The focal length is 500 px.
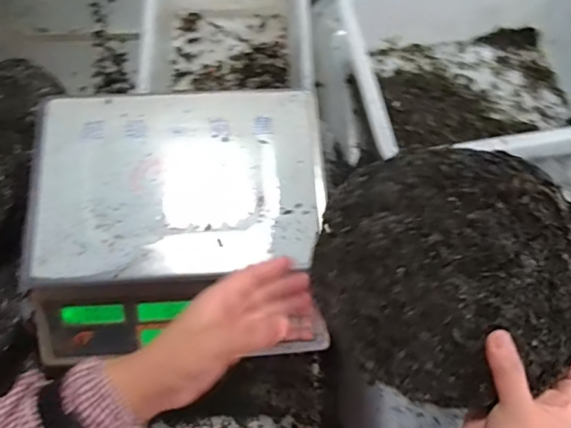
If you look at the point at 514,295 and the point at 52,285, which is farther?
the point at 52,285

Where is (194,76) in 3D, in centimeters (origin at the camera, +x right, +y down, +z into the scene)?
(-16.8, -25.4, 91.4)

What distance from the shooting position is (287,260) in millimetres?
452

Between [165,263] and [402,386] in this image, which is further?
[165,263]

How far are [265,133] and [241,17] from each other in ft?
1.605

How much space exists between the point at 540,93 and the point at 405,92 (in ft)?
0.734

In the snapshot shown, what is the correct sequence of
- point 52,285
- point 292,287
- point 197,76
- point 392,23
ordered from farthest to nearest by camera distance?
1. point 197,76
2. point 392,23
3. point 52,285
4. point 292,287

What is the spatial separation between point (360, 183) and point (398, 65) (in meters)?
0.399

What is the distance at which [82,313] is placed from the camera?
0.551m

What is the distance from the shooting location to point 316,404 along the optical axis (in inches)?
28.56

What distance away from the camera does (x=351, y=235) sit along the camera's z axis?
41.7 centimetres

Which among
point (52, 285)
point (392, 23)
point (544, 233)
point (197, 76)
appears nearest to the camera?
point (544, 233)

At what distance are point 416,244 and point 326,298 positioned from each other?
0.086m

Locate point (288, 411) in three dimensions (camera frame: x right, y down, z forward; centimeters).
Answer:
(0.4, 28.5, 71.8)

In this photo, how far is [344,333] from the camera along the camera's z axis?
41.1cm

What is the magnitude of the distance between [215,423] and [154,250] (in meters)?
0.316

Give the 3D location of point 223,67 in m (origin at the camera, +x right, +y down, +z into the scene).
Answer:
(-0.115, -0.271, 0.914)

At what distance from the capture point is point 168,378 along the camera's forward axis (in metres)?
0.360

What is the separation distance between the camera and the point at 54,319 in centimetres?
54.8

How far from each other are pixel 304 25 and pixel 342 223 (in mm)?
547

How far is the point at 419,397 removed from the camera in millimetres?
398

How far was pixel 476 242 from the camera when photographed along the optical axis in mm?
396
